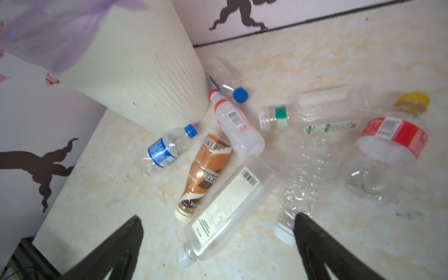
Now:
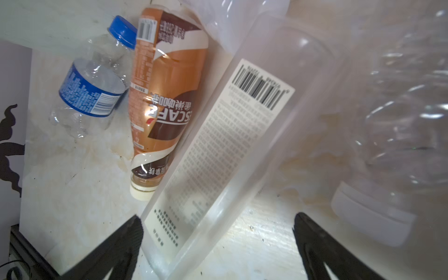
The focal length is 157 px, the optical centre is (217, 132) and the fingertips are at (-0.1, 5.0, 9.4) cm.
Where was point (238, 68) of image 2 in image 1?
[243, 169]
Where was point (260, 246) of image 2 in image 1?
[242, 256]
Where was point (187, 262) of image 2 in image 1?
[210, 246]
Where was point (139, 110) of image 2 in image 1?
[197, 172]
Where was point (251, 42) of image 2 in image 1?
[249, 161]
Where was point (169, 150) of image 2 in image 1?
[203, 194]
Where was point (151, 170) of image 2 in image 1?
[192, 203]
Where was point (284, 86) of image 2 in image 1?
[257, 179]
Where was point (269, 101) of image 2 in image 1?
[252, 183]
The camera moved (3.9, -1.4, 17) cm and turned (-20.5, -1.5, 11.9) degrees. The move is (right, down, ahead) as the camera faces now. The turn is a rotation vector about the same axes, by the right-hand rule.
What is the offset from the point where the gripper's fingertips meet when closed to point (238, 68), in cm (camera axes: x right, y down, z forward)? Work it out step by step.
Same point in image 1: (243, 169)
Lens distortion: small, but non-square pixels can throw off triangulation
Estimated depth ≈ 8.7 cm
Right of the camera ≈ 1.2 cm
Down from the camera ≈ -3.3 cm
Offset = (right, down, depth) - fingertips = (1.2, -3.3, 8.7) - (-0.1, 5.0, 9.4) = (1.3, -8.3, -0.7) cm
Between the fingers? no
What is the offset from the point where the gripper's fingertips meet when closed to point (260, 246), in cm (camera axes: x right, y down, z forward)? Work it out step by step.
Same point in image 1: (242, 256)
Lens distortion: small, but non-square pixels can throw off triangulation
Estimated depth ≈ 13.1 cm
Right of the camera ≈ 3.6 cm
Down from the camera ≈ 8.9 cm
Offset = (right, down, depth) - fingertips = (3.6, 8.9, 13.1) - (-0.1, 5.0, 9.4) = (3.7, 3.9, 3.7) cm
Between the fingers? no
